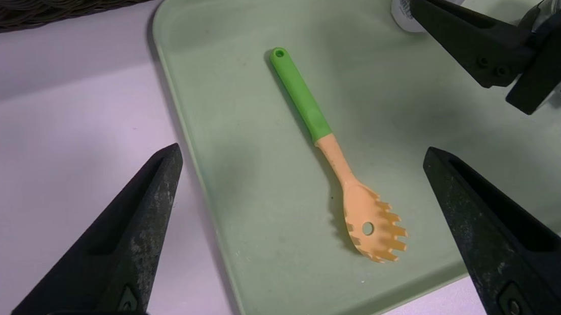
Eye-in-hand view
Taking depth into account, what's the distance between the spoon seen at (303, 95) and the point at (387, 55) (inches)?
They're about 3.4 inches apart.
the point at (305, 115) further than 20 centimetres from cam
Yes
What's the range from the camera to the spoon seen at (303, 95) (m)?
0.239 metres, roughly.
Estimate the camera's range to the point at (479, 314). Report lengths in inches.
I'd say 9.7 inches.
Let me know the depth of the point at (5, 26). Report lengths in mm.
Looks like 217 millimetres.
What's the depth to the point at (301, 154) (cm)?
Looks like 24.4 centimetres.
